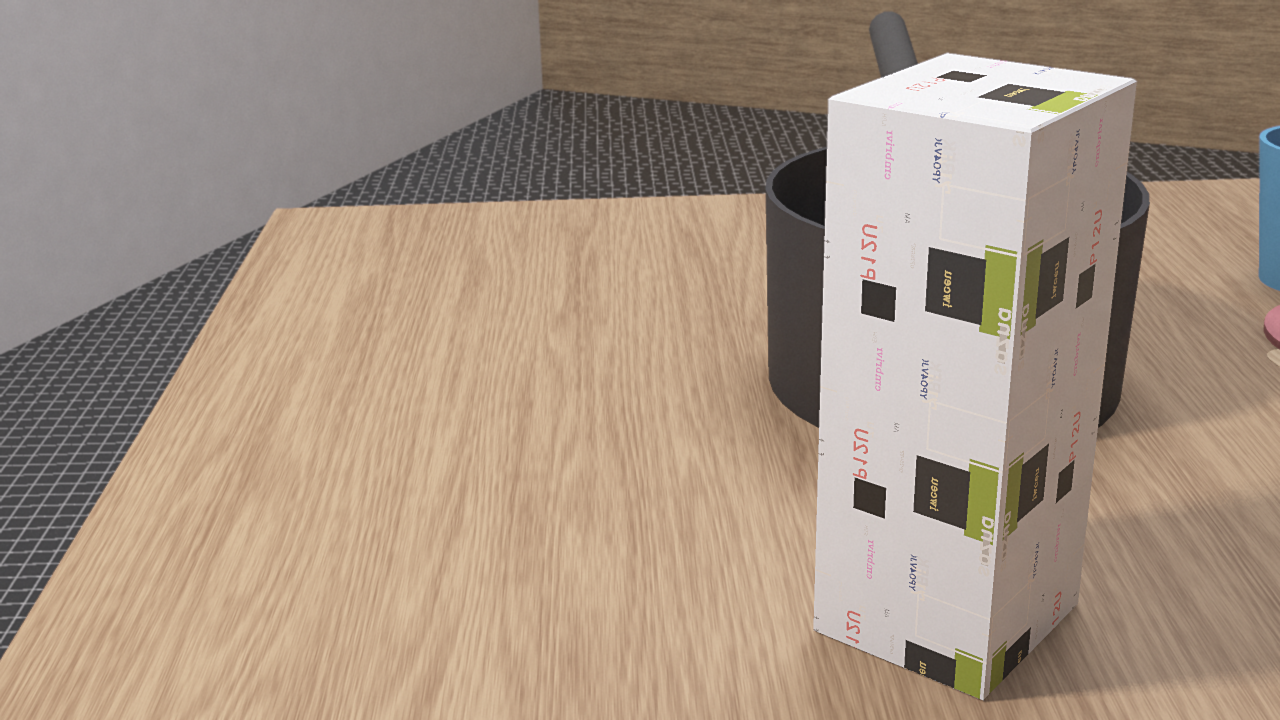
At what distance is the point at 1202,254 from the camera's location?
86.6 cm

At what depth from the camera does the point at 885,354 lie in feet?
1.54

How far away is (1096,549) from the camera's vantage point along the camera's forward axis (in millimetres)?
575

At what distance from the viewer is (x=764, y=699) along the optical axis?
0.49 metres

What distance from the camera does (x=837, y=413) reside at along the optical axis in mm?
489

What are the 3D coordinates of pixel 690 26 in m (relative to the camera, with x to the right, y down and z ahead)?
(0.150, -0.991, 4.478)

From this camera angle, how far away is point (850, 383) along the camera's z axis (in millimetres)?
482

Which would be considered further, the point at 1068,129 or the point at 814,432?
the point at 814,432

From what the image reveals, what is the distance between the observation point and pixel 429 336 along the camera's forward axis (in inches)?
30.74

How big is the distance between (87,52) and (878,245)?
9.372 feet

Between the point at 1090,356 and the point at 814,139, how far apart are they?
3738 millimetres

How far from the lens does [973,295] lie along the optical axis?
17.40 inches

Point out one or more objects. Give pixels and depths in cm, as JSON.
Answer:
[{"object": "box", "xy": [964, 357], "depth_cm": 45.1}]

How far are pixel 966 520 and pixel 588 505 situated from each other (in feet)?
0.62

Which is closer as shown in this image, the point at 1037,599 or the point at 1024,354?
the point at 1024,354

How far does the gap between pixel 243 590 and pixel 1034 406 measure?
296 millimetres

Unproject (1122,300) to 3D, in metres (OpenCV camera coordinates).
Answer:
(0.207, -0.026, 0.647)

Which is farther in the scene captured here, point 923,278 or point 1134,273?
point 1134,273
